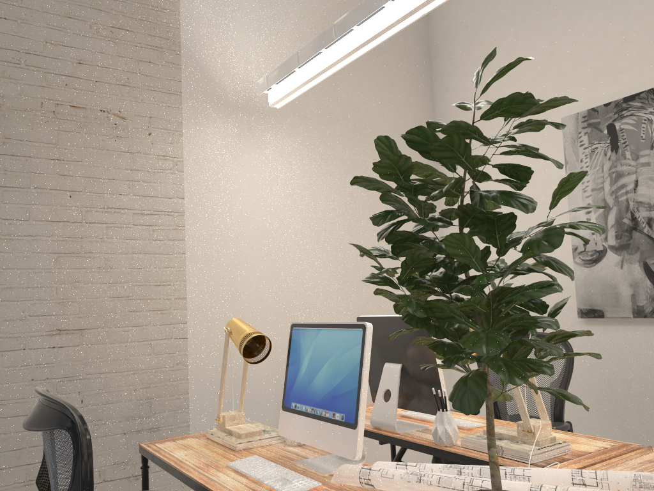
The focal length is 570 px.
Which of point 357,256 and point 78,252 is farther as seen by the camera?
point 357,256

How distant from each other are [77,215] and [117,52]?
3.00ft

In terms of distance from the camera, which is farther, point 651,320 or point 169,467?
point 651,320

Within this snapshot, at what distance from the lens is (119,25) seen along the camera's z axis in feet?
9.98

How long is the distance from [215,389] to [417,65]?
2.77m

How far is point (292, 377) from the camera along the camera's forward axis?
2.09m

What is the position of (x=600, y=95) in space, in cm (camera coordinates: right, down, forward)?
(155, -90, 321)

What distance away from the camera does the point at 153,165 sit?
307cm

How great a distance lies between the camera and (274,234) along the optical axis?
136 inches

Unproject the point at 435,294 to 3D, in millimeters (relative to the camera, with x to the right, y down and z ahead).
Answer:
(233, 86, 1210)

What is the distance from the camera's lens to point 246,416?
322 cm

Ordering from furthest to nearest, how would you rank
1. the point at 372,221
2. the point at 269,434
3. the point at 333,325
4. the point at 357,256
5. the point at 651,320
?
1. the point at 357,256
2. the point at 651,320
3. the point at 269,434
4. the point at 333,325
5. the point at 372,221

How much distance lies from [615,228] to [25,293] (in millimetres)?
3038

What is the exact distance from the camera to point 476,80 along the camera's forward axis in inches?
46.9

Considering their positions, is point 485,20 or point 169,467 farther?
point 485,20

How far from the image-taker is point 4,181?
2664mm

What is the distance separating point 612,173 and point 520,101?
2.36 m

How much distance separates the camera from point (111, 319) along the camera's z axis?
2869mm

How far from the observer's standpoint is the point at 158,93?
312 centimetres

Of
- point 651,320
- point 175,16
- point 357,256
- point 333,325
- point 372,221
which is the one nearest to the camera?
point 372,221

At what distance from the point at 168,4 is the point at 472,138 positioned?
2.69 m

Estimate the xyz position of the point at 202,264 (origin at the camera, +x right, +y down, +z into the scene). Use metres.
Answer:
(-0.69, 0.06, 3.17)

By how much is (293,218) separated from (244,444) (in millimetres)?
1647
